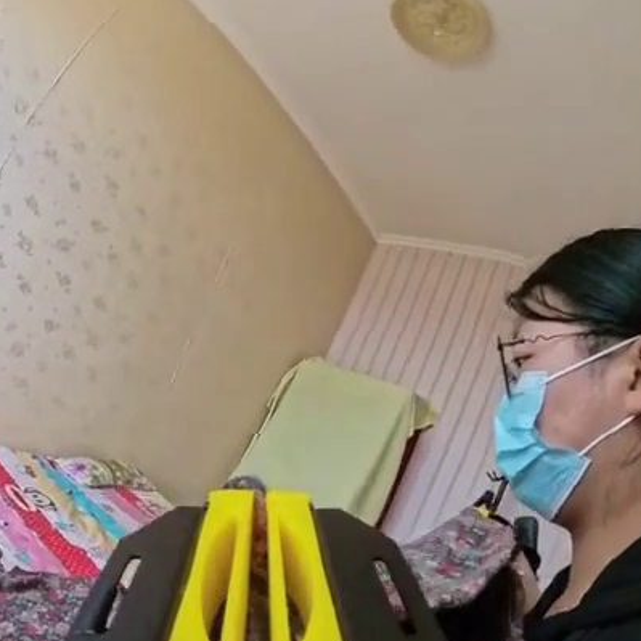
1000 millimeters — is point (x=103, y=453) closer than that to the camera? No
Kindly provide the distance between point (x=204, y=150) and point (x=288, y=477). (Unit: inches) 81.5
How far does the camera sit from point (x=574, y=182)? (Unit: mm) 2737
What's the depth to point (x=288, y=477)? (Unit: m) 2.871
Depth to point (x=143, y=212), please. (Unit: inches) 89.9
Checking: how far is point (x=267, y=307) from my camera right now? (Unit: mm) 3144
